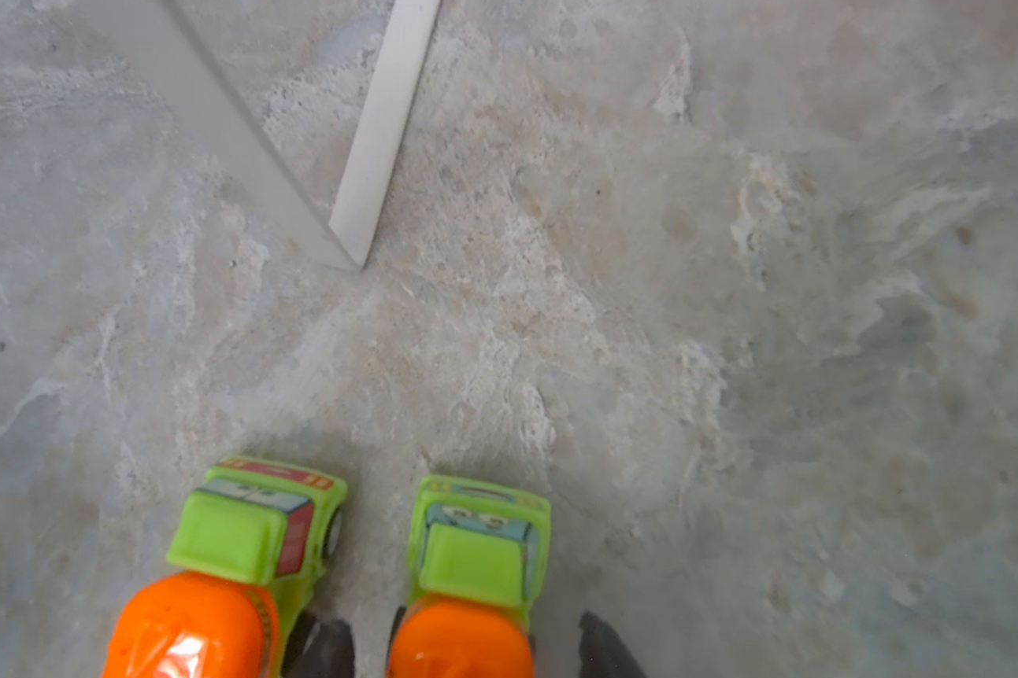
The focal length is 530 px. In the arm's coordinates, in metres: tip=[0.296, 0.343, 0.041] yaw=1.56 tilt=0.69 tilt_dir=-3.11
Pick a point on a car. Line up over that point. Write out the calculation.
Car: at (209, 636)
Where the gripper would land: (460, 651)
Gap right in the picture: about -0.041 m
Gap up in the picture: about 0.004 m
Picture right, in the arm's axes = (cos(yaw), sin(yaw)) = (cos(1.56), sin(1.56)) = (0.011, 1.000)
Picture up, in the arm's axes = (-sin(yaw), cos(yaw)) = (-1.000, 0.011)
Move = gap right * picture right + gap up * picture up = -0.041 * (0.011, 1.000) + 0.004 * (-1.000, 0.011) = (-0.004, -0.041) m
Goal = tip + move = (0.296, 0.343) + (-0.004, -0.041) = (0.292, 0.302) m
Distance to move = sqrt((-0.004)^2 + (-0.041)^2) = 0.041 m
Already lined up (within 0.02 m)? 0.041 >= 0.02, so no
